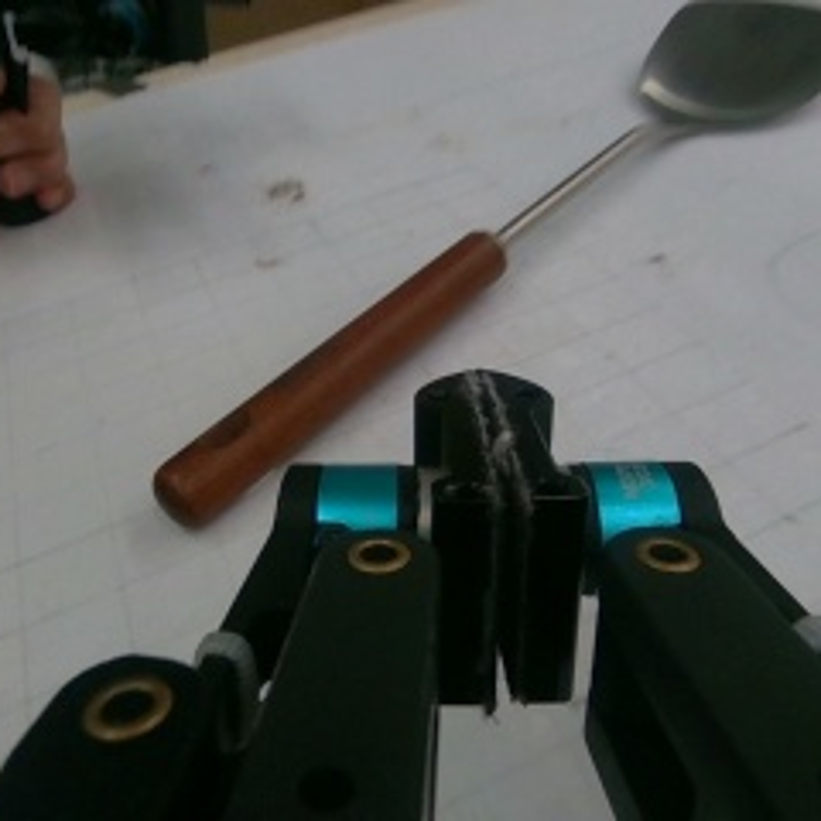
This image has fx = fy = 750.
Which way should the gripper drift, left or right, to bump into the brown wooden handle seen at <258, 436>? left
If the thin metal shaft seen at <648, 131> were nudged slightly to the left from the camera's view, would the thin metal shaft seen at <648, 131> and the brown wooden handle seen at <258, 436> end up further apart or closer together? closer together
If the camera were focused on the thin metal shaft seen at <648, 131>, would switching to the brown wooden handle seen at <258, 436> mean focusing nearer? yes
